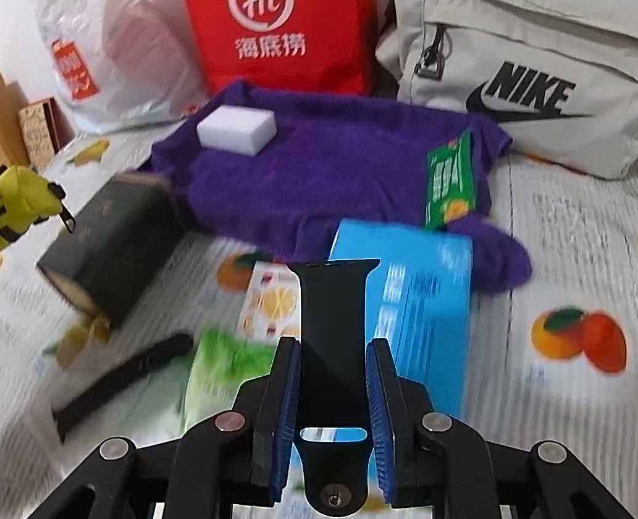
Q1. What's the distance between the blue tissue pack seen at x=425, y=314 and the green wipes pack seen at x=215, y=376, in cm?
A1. about 12.3 centimeters

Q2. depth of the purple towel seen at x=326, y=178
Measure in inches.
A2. about 14.3 inches

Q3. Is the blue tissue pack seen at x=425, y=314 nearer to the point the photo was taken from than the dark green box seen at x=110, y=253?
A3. yes

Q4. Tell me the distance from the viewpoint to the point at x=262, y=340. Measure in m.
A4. about 0.259 meters

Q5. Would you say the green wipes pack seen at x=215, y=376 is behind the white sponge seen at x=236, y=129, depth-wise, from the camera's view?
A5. no

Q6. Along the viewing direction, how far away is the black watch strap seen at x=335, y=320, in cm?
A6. about 12.5 centimeters

